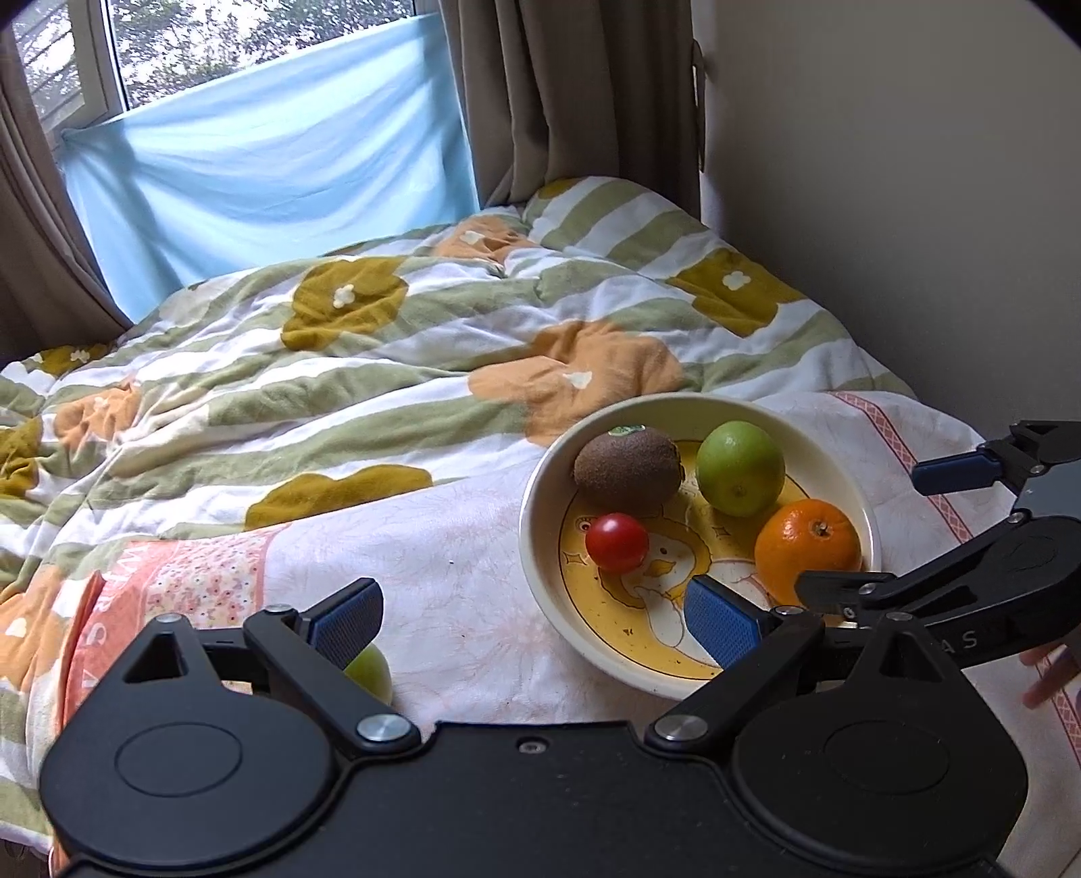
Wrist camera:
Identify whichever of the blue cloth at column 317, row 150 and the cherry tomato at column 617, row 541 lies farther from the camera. The blue cloth.
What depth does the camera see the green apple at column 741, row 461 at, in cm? 25.3 centimeters.
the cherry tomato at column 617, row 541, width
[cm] 3.3 centimeters.
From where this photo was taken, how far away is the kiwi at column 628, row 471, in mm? 272 millimeters.
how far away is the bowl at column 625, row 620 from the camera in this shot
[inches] 9.7 inches.
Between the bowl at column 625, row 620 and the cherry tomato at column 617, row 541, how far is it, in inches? 1.6 inches.
